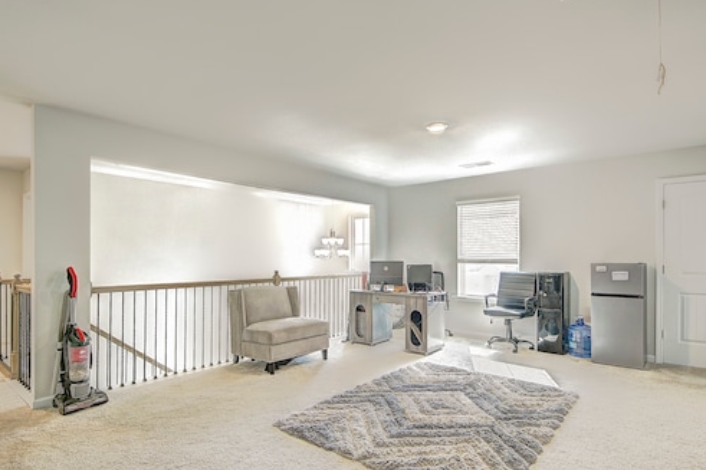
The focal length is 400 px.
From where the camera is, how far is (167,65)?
2.71 metres

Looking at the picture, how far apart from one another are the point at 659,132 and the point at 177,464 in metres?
5.22

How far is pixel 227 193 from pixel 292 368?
3.84 m

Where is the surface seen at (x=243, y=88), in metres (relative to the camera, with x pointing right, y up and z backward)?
(-0.83, 1.10, -3.07)

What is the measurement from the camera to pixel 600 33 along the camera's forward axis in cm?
237

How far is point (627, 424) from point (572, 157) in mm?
3341

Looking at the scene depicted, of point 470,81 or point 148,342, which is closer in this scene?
point 470,81

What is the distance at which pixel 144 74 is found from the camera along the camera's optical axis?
283 cm

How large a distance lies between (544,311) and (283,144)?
3999mm

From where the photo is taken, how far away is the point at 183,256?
648cm

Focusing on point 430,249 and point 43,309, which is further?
point 430,249

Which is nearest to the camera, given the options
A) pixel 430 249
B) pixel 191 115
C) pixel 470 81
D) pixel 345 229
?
pixel 470 81

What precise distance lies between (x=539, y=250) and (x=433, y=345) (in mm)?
2048

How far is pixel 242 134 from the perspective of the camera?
164 inches

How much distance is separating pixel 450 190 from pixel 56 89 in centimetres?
531

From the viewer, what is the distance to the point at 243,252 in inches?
288

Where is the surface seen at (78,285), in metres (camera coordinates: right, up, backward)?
(-2.42, -0.45, -3.45)

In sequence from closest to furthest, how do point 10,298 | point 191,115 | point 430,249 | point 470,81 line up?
point 470,81 → point 191,115 → point 10,298 → point 430,249

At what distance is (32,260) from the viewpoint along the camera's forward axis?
3.23 m

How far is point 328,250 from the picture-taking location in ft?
27.0

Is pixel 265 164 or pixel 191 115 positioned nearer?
pixel 191 115

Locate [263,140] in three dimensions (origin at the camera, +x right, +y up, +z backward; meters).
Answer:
(-0.97, 1.02, -4.37)

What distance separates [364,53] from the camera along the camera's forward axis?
2580 millimetres
